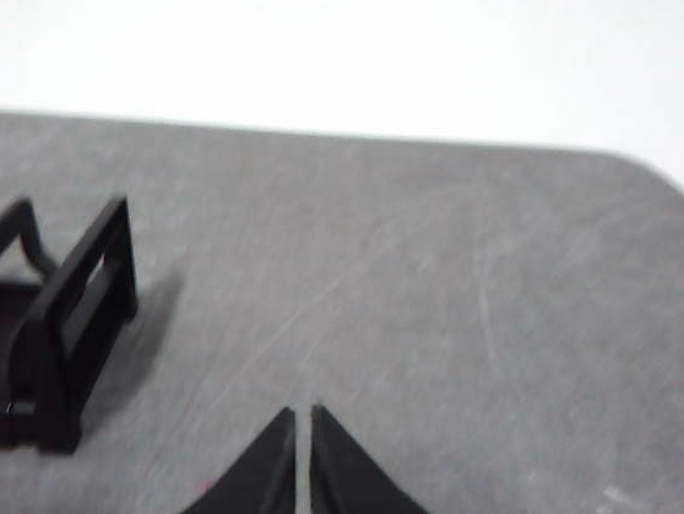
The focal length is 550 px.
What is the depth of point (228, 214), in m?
0.490
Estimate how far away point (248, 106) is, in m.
0.680
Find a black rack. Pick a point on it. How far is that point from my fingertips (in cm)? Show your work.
Where the fingertips would meet: at (305, 425), depth ≈ 12.3 cm
Black rack: at (4, 356), depth ≈ 27.5 cm
Ahead = object depth - fingertip depth = 27.5 - 12.3 = 15.2 cm
Right of the fingertips ≈ -14.8 cm
Down from the fingertips ≈ 0.2 cm
Distance = √(ahead² + right² + down²) = √(15.2² + (-14.8)² + 0.2²) = 21.2 cm
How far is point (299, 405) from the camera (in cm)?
29.7
